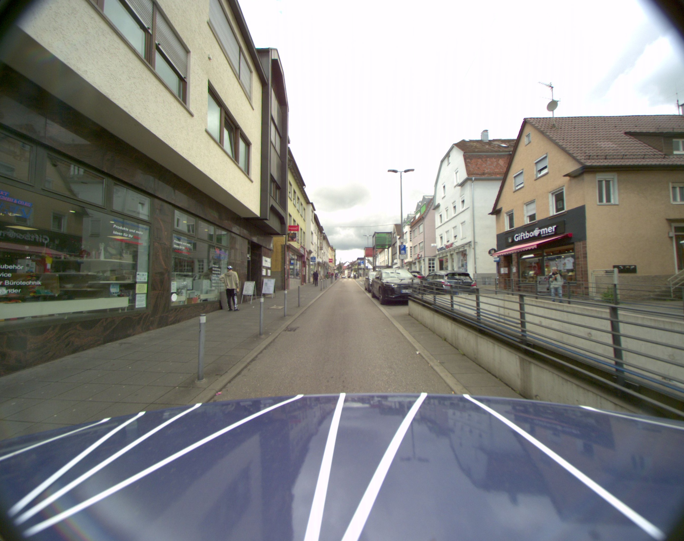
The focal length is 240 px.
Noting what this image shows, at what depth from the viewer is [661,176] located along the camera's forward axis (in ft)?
40.2

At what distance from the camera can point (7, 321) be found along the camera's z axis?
3.47m

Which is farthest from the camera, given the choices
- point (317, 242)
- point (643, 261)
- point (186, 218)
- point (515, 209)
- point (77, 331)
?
point (317, 242)

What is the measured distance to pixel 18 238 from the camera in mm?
10274

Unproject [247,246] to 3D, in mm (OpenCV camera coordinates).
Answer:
(-5253, -1456, 13188)

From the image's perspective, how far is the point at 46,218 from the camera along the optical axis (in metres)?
7.18

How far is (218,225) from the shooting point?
8.86m

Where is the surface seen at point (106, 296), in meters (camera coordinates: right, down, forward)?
(-5.34, 0.53, 5.42)

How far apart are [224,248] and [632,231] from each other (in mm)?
19632

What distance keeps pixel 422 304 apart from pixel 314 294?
1203 cm

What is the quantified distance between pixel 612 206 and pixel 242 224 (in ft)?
60.2

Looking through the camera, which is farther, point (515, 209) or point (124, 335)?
point (515, 209)

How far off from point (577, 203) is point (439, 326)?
1353 cm

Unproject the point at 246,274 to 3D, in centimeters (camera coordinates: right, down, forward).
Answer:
(-464, 8, 1151)

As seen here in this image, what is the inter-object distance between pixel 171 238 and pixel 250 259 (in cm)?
697

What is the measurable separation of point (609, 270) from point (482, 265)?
11.1 m

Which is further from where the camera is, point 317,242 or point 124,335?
point 317,242

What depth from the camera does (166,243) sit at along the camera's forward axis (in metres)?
6.39

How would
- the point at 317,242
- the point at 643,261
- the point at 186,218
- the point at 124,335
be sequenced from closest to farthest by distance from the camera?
the point at 124,335
the point at 186,218
the point at 643,261
the point at 317,242

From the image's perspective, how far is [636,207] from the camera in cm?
1218

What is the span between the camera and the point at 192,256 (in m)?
11.2

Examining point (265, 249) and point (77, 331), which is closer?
point (77, 331)

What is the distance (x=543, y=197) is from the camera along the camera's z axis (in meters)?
14.9
